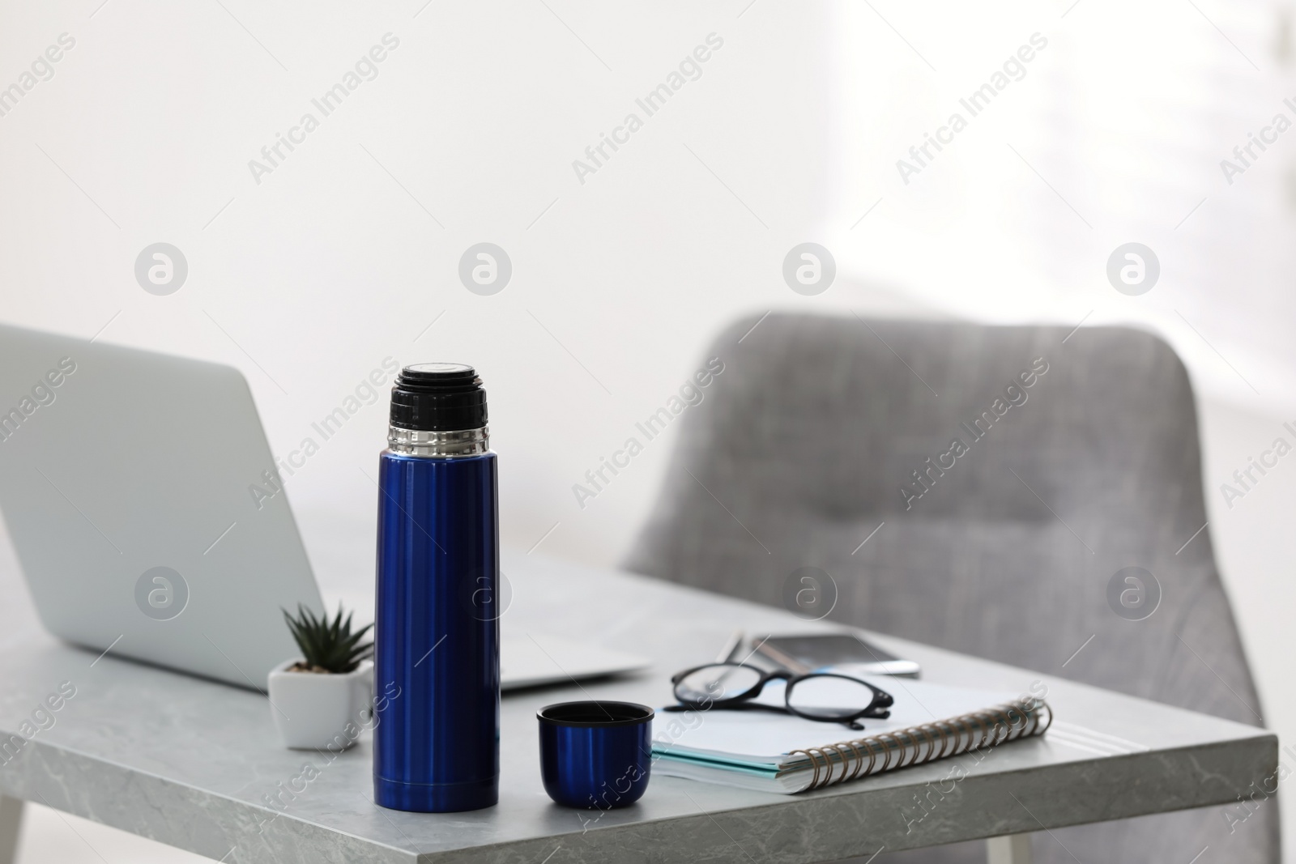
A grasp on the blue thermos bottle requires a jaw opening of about 0.061 meters.
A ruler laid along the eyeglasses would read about 0.132 meters.
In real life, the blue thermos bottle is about 0.226 meters long.
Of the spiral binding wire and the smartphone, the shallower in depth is the spiral binding wire.
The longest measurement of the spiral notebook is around 0.219 meters.
